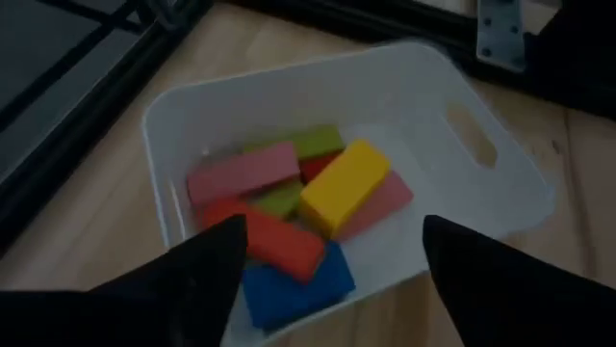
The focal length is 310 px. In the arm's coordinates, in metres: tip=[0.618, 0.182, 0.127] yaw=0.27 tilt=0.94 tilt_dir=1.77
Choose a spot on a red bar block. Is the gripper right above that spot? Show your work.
Red bar block: pixel (283, 245)
Where the gripper would land: (315, 288)
Gap right in the image: about -0.019 m
Gap up in the image: about 0.018 m
Image right, in the arm's axes = (cos(yaw), sin(yaw)) = (cos(0.27), sin(0.27)) = (0.964, 0.267)
Image up, in the arm's axes = (-sin(yaw), cos(yaw)) = (-0.267, 0.964)
Move = gap right * image right + gap up * image up = -0.019 * (0.964, 0.267) + 0.018 * (-0.267, 0.964) = (-0.023, 0.012) m
New position = tip + move = (0.618, 0.182) + (-0.023, 0.012) = (0.595, 0.194) m
Distance to move = sqrt((-0.023)^2 + 0.012^2) = 0.026 m
Lined up (within 0.02 m)? 0.026 >= 0.02, so no
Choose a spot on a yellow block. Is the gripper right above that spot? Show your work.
Yellow block: pixel (337, 192)
Where the gripper would land: (315, 288)
Gap right in the image: about 0.011 m
Gap up in the image: about 0.047 m
Image right, in the arm's axes = (cos(yaw), sin(yaw)) = (cos(0.27), sin(0.27)) = (0.964, 0.267)
Image up, in the arm's axes = (-sin(yaw), cos(yaw)) = (-0.267, 0.964)
Move = gap right * image right + gap up * image up = 0.011 * (0.964, 0.267) + 0.047 * (-0.267, 0.964) = (-0.002, 0.048) m
New position = tip + move = (0.618, 0.182) + (-0.002, 0.048) = (0.616, 0.230) m
Distance to move = sqrt((-0.002)^2 + 0.048^2) = 0.048 m
Lined up (within 0.02 m)? 0.048 >= 0.02, so no
